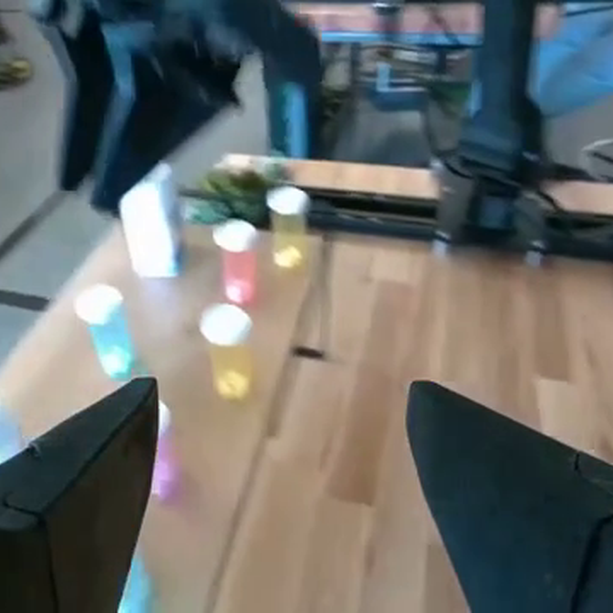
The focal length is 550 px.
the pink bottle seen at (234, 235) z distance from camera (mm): 397
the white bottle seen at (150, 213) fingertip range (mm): 334
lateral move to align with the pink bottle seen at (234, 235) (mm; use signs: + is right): -18
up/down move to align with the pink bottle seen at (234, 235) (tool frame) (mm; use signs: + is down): 29
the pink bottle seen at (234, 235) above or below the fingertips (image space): above
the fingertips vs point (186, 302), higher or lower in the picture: lower
